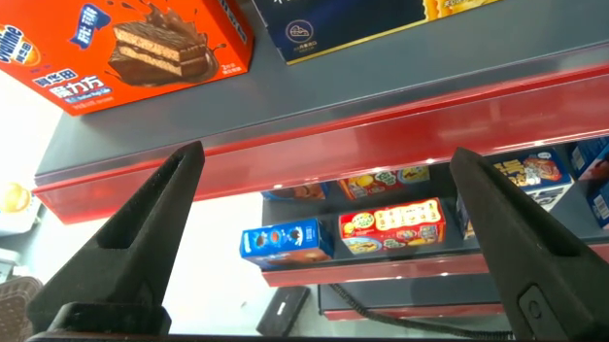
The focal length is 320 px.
<question>In three-dimensional space, how far apart are point <143, 270> and point <114, 183>? A rough figure will do.</question>
<answer>18 cm.</answer>
<question>In three-dimensional space, how far apart are point <585, 67> and point <598, 278>? A rough figure will do.</question>
<answer>14 cm.</answer>
<question>In three-dimensional space, how far apart are point <198, 13> and point <514, 226>? A rough figure will do.</question>
<answer>19 cm.</answer>
<question>What's the range from the camera to point <598, 278>? A rough figure will do.</question>
<answer>7 cm.</answer>
<question>Nearer to camera: point <249, 144>, or point <143, 270>?</question>
<answer>Point <143, 270>.</answer>
<question>If I'm looking through this camera, how far away is point <585, 67>? A rough figure will do.</question>
<answer>16 cm.</answer>
<question>Depth of point <198, 13> minus depth of point <514, 226>? A rough figure will do.</question>
<answer>10 cm.</answer>
<question>Point <114, 183> — depth? A rough figure will do.</question>
<answer>23 cm.</answer>
